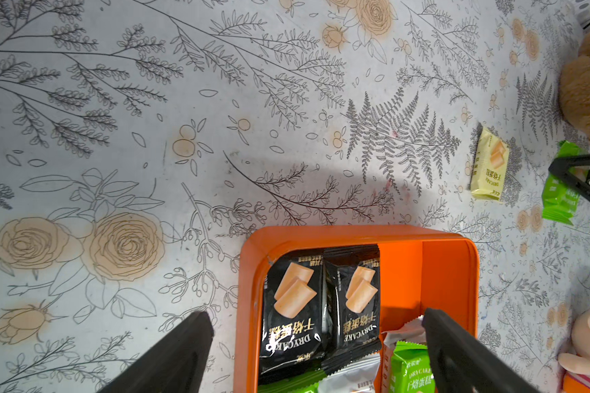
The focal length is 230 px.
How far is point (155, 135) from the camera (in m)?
0.144
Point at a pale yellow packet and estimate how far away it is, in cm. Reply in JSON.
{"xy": [491, 159], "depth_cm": 27.2}
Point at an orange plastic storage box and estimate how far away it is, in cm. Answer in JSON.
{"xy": [429, 260], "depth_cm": 23.5}
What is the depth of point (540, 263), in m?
0.353
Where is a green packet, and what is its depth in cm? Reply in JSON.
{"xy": [411, 376], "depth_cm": 20.0}
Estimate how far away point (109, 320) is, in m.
0.136
